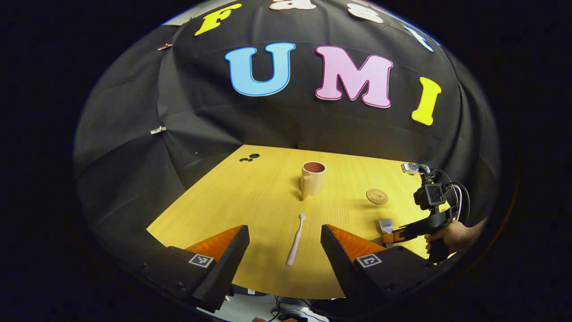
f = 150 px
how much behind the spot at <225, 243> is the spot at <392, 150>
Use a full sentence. The additional distance from the camera to the spot at <392, 150>, beyond the spot at <225, 243>, is 20.6 inches.
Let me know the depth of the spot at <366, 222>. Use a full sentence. Along the camera's viewing axis, the spot at <366, 222> is 13.1 inches out.
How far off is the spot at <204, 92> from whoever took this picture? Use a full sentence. The z-distance from the camera to the spot at <204, 92> is 22.5 inches.
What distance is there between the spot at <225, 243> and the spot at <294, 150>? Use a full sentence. The direct distance between the spot at <225, 243> and the spot at <294, 150> works out to 28.9 inches.
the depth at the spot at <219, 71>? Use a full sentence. From where the picture was taken, the spot at <219, 71> is about 19.3 inches away.
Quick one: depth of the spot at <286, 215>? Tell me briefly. The spot at <286, 215> sits 15.1 inches from the camera.
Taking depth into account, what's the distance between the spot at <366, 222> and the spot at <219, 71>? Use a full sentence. The spot at <219, 71> lies at a distance from the spot at <366, 222> of about 35.2 inches.
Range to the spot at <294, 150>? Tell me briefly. The spot at <294, 150> is at a depth of 31.8 inches.
